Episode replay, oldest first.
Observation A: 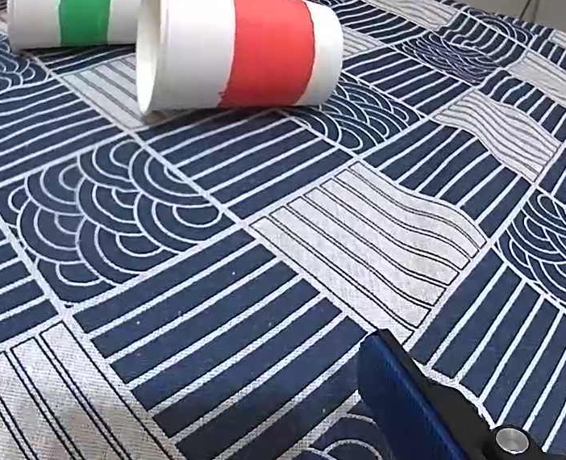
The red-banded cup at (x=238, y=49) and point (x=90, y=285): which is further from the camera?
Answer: red-banded cup at (x=238, y=49)
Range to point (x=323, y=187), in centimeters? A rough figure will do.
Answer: 21
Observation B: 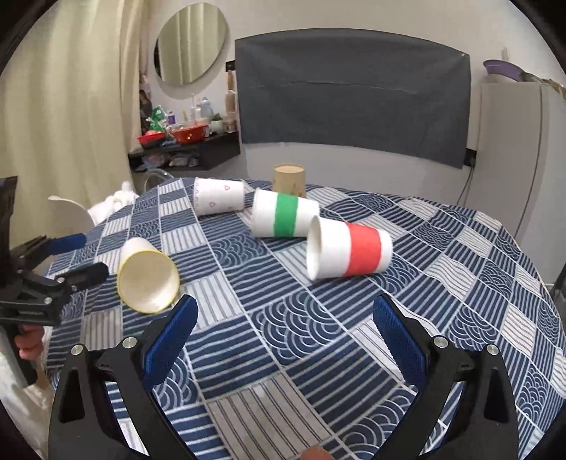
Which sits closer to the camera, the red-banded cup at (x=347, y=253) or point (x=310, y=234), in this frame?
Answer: red-banded cup at (x=347, y=253)
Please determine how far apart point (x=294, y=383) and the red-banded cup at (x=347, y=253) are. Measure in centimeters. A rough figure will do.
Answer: 13
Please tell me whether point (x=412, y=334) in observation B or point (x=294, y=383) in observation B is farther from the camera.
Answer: point (x=294, y=383) in observation B
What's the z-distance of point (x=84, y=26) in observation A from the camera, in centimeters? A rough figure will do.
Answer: 25
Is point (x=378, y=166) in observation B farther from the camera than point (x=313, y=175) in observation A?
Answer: Yes.
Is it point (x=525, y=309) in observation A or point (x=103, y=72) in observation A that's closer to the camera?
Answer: point (x=525, y=309) in observation A
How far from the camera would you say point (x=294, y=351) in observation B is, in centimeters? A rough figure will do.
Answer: 18
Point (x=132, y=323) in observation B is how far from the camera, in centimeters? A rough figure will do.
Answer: 19
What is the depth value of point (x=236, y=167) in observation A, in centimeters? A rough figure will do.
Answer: 21
